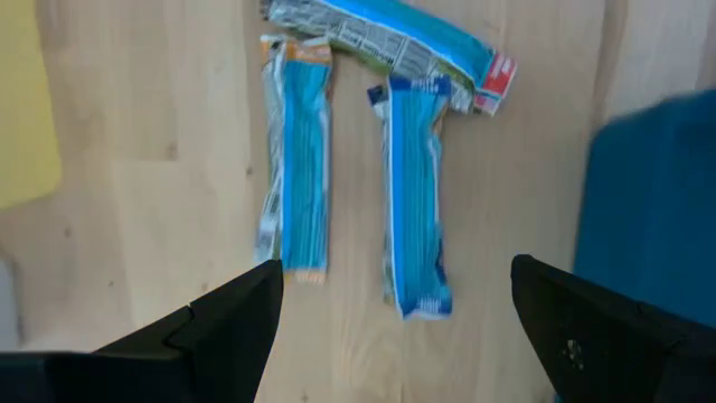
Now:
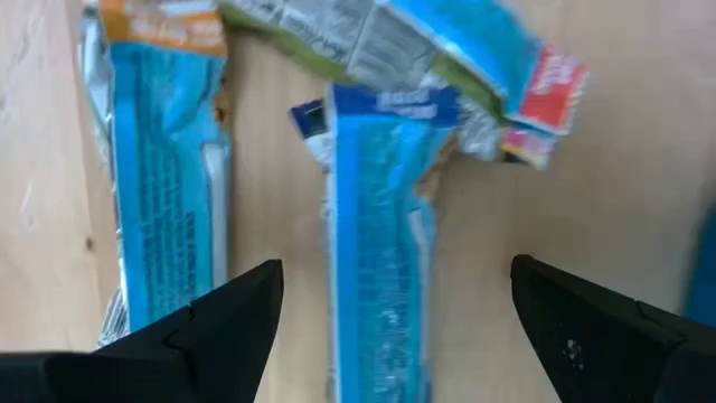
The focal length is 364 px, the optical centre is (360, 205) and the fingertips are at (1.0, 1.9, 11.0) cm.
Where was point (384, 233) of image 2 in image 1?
[415, 150]
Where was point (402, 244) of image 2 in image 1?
[424, 156]
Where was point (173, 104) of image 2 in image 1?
[308, 89]
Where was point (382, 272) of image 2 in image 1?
[414, 170]
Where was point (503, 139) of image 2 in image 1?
[474, 101]
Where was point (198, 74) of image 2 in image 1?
[319, 74]
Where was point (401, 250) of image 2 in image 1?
[423, 159]
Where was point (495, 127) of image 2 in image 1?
[469, 95]
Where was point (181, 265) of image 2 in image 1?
[308, 174]
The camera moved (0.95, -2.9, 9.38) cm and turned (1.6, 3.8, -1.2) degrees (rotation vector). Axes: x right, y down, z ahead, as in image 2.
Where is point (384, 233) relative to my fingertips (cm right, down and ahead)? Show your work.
Match in image 1: (415, 150)
Lens distortion: small
Without the rotation = (415, 150) rotated by (-1.6, -3.8, 1.2) degrees = (391, 162)
Shift in y = 162 - 233 = -71 px
Pixels from centre = 162 - 205 = -43 px
Depth = (focal length × move down - pixels from centre × move ahead) / shift = (364 × (-2.9) - (-43) × 9.38) / (-71) = (-1055.6 - (-403.34)) / (-71) = -652.26 / (-71) = 9.2 cm
Right of the camera = (x - centre x) × depth / focal length = (384 - 360) × 9.2 / 364 = 0.6 cm
Down from the camera = (y - centre y) × depth / focal length = (233 - 205) × 9.2 / 364 = 0.7 cm
Offset = (right, down, depth) - fingertips = (0.6, 0.7, 9.2) - (1.0, 1.9, 11.0) = (-0.4, -1.2, -1.8) cm
Would closing now pinch that exact spot? maybe
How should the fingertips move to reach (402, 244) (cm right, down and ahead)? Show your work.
Match in image 1: (424, 156)
Lens distortion: small
Without the rotation = (424, 156) rotated by (-1.6, -3.8, 1.2) degrees = (400, 168)
Shift in y = 168 - 244 = -76 px
Pixels from centre = 168 - 205 = -37 px
Depth = (focal length × move down - pixels from centre × move ahead) / shift = (364 × (-2.9) - (-37) × 9.38) / (-76) = (-1055.6 - (-347.06)) / (-76) = -708.54 / (-76) = 9.3 cm
Right of the camera = (x - centre x) × depth / focal length = (402 - 360) × 9.3 / 364 = 1.1 cm
Down from the camera = (y - centre y) × depth / focal length = (244 - 205) × 9.3 / 364 = 1.0 cm
Offset = (right, down, depth) - fingertips = (1.1, 1.0, 9.3) - (1.0, 1.9, 11.0) = (0.1, -0.9, -1.7) cm
Would closing now pinch that exact spot? maybe
